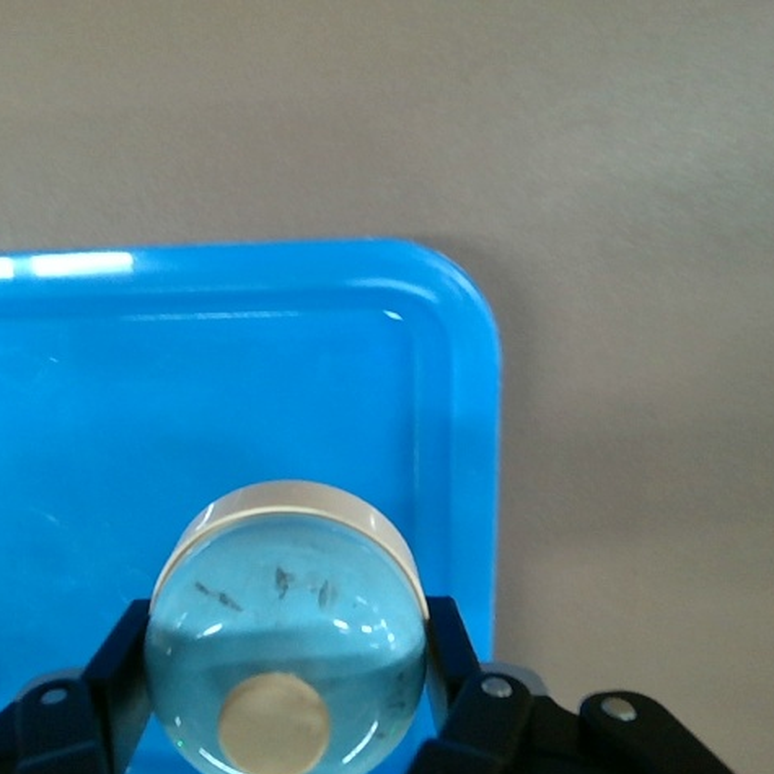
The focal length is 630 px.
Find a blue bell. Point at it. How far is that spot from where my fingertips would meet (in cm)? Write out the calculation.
Where the fingertips would meet: at (291, 623), depth ≈ 16.4 cm
Blue bell: at (284, 634), depth ≈ 11.5 cm
Ahead = object depth − fingertip depth = 11.5 − 16.4 = -4.9 cm
Right of the fingertips ≈ 0.2 cm
Down from the fingertips ≈ -1.6 cm
Straight-line distance = √(ahead² + right² + down²) = √((-4.9)² + 0.2² + (-1.6)²) = 5.2 cm
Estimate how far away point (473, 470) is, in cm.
19.7
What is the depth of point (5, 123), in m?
0.219
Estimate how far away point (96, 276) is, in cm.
19.1
